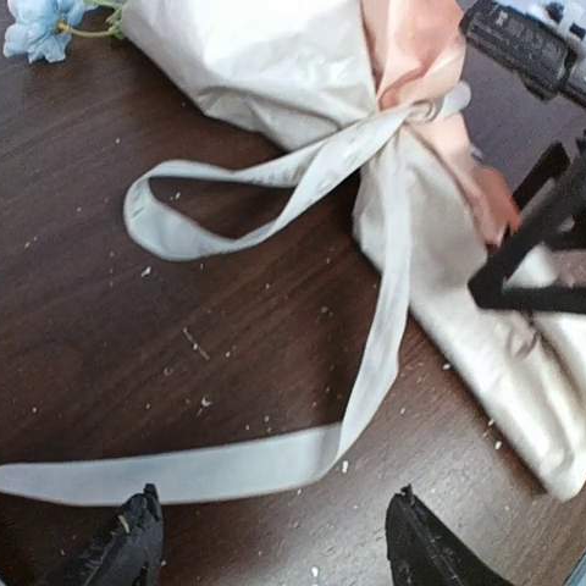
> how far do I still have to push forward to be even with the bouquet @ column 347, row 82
Approx. 0.147 m.
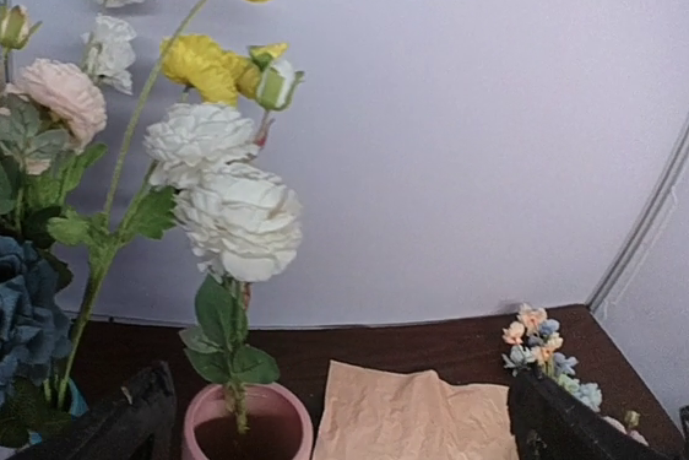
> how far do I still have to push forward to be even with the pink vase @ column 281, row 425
Approx. 0.107 m.
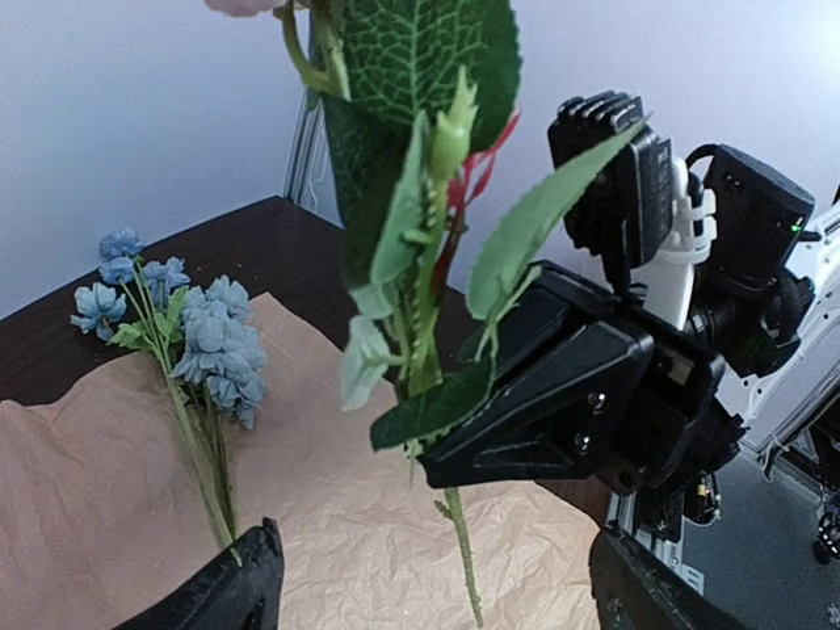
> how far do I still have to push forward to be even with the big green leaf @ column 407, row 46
Approx. 0.016 m.
